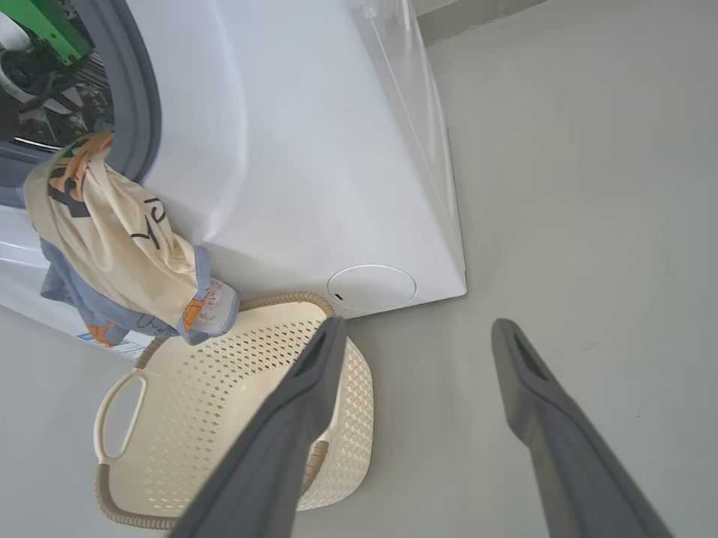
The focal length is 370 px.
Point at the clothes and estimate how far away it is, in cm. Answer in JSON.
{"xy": [123, 253], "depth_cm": 31.6}
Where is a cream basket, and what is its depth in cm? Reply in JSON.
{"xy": [227, 404], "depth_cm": 49.8}
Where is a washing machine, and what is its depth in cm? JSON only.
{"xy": [289, 149], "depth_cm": 27.8}
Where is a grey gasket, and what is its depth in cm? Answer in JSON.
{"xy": [132, 96], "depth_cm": 25.3}
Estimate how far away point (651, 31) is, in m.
0.648
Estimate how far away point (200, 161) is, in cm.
30.2
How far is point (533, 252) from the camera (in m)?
0.476
